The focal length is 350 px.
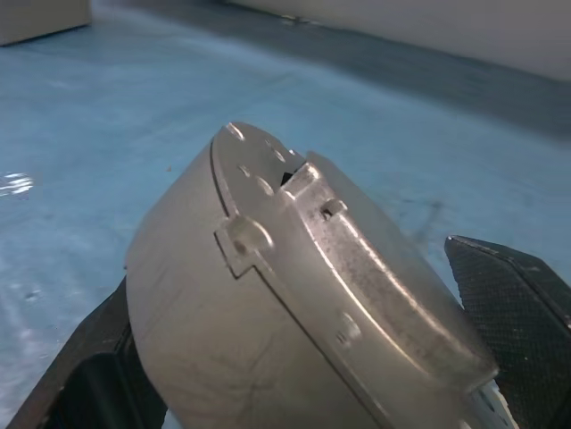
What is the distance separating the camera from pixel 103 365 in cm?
6.1

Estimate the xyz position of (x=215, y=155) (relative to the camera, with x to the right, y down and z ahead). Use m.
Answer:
(-0.014, -0.012, 0.069)

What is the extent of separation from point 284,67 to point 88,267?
31.0cm

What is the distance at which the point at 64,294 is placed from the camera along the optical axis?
0.471 ft

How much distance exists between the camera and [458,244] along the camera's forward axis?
0.312ft

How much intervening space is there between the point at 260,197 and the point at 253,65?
1.171 feet

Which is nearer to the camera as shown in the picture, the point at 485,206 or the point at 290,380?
the point at 290,380

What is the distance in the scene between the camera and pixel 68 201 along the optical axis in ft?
0.616

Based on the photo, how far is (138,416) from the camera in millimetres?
67

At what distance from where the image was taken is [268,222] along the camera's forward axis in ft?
0.203

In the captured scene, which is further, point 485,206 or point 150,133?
point 150,133

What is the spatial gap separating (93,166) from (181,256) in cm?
18.7

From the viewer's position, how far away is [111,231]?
0.173 m

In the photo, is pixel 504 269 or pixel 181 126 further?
pixel 181 126

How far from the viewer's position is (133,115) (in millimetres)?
270

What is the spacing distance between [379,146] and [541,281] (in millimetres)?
209

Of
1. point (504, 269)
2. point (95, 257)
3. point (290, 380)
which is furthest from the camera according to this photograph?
point (95, 257)

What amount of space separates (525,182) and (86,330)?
0.281 meters

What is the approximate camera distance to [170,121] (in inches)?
10.55

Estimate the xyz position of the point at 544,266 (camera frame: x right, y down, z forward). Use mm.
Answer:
(55, 10, 73)

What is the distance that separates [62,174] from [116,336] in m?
0.181

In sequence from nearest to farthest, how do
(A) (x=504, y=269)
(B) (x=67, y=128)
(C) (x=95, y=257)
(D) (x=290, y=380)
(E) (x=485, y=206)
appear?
(D) (x=290, y=380), (A) (x=504, y=269), (C) (x=95, y=257), (E) (x=485, y=206), (B) (x=67, y=128)

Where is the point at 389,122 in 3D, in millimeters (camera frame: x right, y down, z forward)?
(89, -82, 300)
